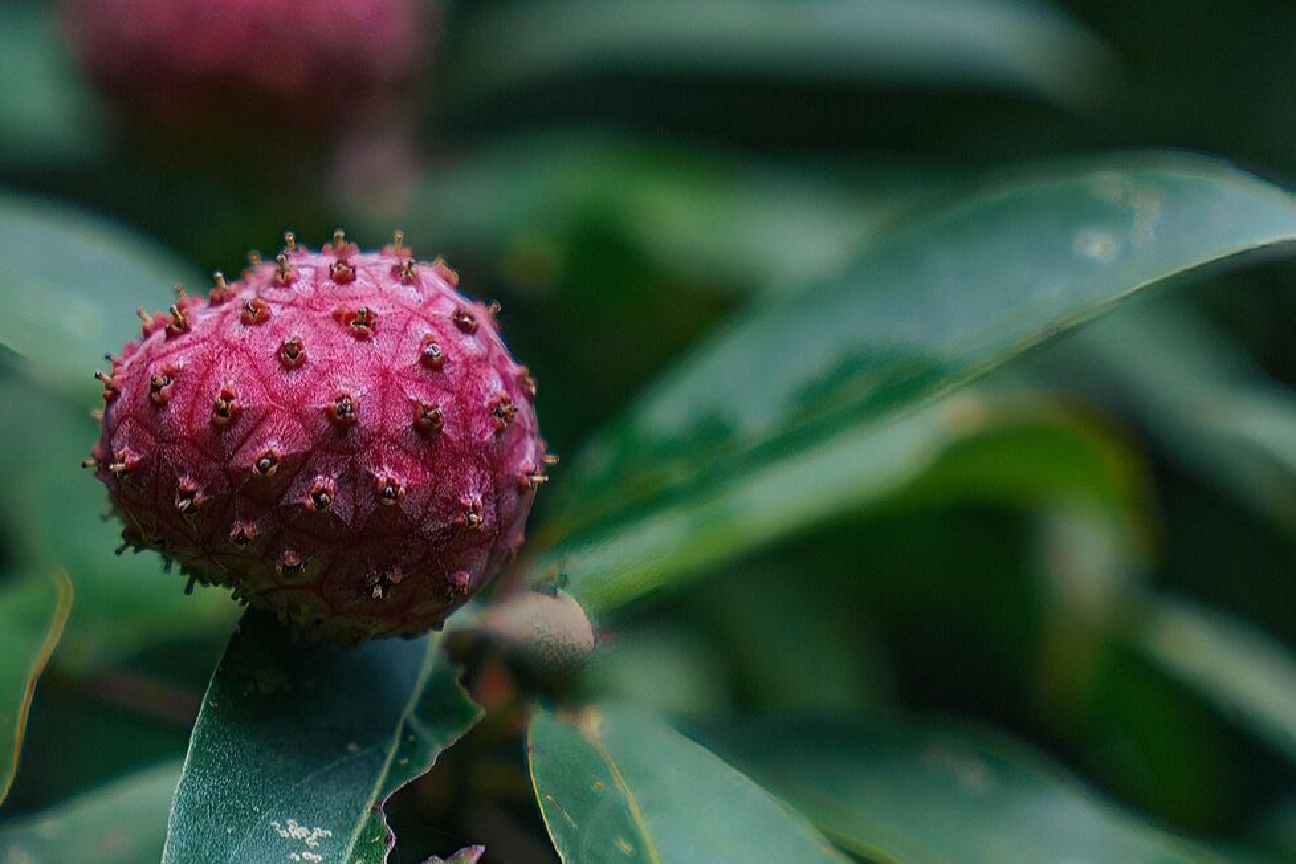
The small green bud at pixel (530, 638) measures 0.3 in across.
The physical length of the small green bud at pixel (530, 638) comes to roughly 0.4 in.
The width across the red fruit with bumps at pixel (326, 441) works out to 1.1 in.
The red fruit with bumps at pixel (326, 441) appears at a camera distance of 6.6 in.
